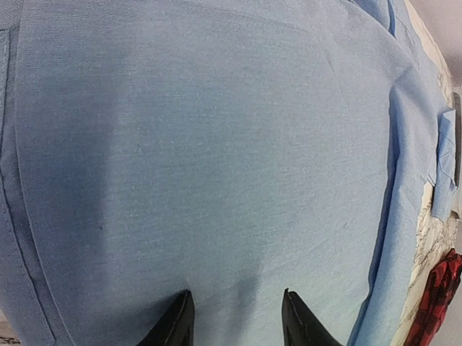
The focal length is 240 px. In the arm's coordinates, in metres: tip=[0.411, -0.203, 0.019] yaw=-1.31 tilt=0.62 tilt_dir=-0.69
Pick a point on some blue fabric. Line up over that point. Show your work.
Blue fabric: at (233, 151)
Going straight down, the gripper lands at: (226, 294)
Error right in the picture ≈ 0.005 m
Error up in the picture ≈ 0.063 m
Picture right, in the arm's axes = (cos(yaw), sin(yaw)) = (cos(-1.31), sin(-1.31)) = (0.258, -0.966)
Picture up, in the arm's axes = (-sin(yaw), cos(yaw)) = (0.966, 0.258)
Move = error right × picture right + error up × picture up = 0.005 × (0.258, -0.966) + 0.063 × (0.966, 0.258) = (0.062, 0.011) m
Goal = tip + move = (0.411, -0.203) + (0.062, 0.011) = (0.473, -0.192) m
Length of the move = √(0.062² + 0.011²) = 0.063 m
Lined up before the move (within 0.02 m)? 0.063 ≥ 0.02, so no
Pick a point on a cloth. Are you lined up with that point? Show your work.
Cloth: at (438, 277)
Going straight down, the gripper lands at: (226, 294)
Error right in the picture ≈ 0.410 m
Error up in the picture ≈ -0.149 m, ignoring height (the point only appears above the landing spot because of the viewpoint)
Picture right, in the arm's axes = (cos(yaw), sin(yaw)) = (cos(-1.31), sin(-1.31)) = (0.258, -0.966)
Picture up, in the arm's axes = (-sin(yaw), cos(yaw)) = (0.966, 0.258)
Move = error right × picture right + error up × picture up = 0.410 × (0.258, -0.966) + (-0.149) × (0.966, 0.258) = (-0.038, -0.435) m
Goal = tip + move = (0.411, -0.203) + (-0.038, -0.435) = (0.373, -0.638) m
Length of the move = √((-0.038)² + (-0.435)²) = 0.437 m
Lined up (within 0.02 m)? 0.437 ≥ 0.02, so no
